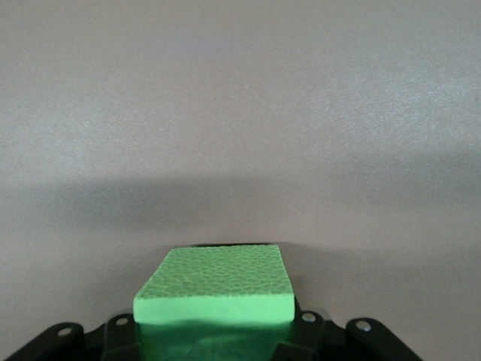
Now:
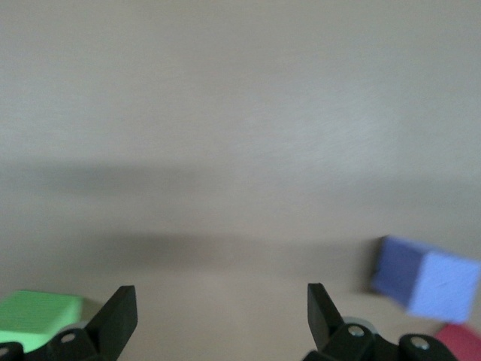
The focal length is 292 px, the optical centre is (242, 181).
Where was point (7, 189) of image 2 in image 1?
[153, 112]
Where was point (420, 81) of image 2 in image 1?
out of view
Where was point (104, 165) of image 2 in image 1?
[303, 45]
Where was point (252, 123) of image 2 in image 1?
out of view
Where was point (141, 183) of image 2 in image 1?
[370, 66]
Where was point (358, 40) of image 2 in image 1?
out of view
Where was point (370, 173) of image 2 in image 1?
out of view
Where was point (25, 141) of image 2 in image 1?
[173, 28]
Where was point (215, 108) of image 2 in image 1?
out of view
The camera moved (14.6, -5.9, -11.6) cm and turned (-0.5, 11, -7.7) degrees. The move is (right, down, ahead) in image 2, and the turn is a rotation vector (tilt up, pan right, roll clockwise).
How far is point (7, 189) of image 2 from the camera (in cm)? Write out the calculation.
Match in image 1: (153, 112)
Lens distortion: small
With the camera's turn undone = (153, 112) rotated by (0.5, -11, 7.7) degrees = (98, 88)
Disparity in y = 88 - 189 = -101 px
Pixels from centre = 88 - 181 = -93 px
Depth = (focal length × move down - pixels from centre × move ahead) / disparity = (292 × (-5.9) - (-93) × (-11.6)) / (-101) = (-1722.8 - 1078.8) / (-101) = -2801.6 / (-101) = 27.7 cm
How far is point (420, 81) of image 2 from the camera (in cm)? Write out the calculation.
Match in image 1: out of view, so can't triangulate
Depth ≈ 30.0 cm
